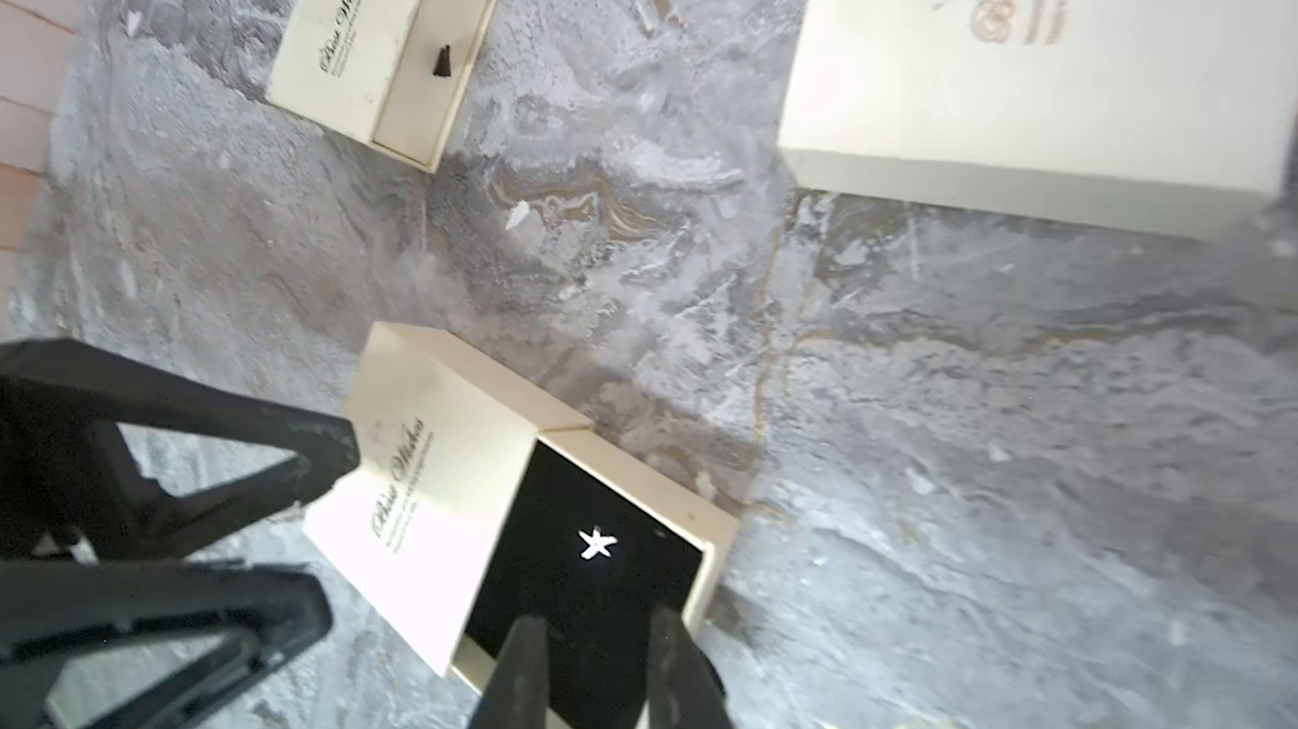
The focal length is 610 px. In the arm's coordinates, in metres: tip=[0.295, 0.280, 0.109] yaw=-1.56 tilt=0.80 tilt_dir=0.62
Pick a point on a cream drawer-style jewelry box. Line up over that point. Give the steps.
Cream drawer-style jewelry box: pixel (392, 12)
Spot straight below the gripper: (774, 548)
Offset right in the picture ~ -0.129 m
Offset up in the picture ~ 0.177 m
Picture right, in the arm's axes = (cos(yaw), sin(yaw)) = (cos(-1.56), sin(-1.56)) = (0.011, -1.000)
Picture up, in the arm's axes = (-sin(yaw), cos(yaw)) = (1.000, 0.011)
Move = offset right * picture right + offset up * picture up = -0.129 * (0.011, -1.000) + 0.177 * (1.000, 0.011) = (0.176, 0.131) m
Target = tip + move = (0.295, 0.280) + (0.176, 0.131) = (0.471, 0.411) m
Length of the move = sqrt(0.176**2 + 0.131**2) = 0.219 m
Lined up before moving (within 0.02 m)? 0.219 >= 0.02, so no
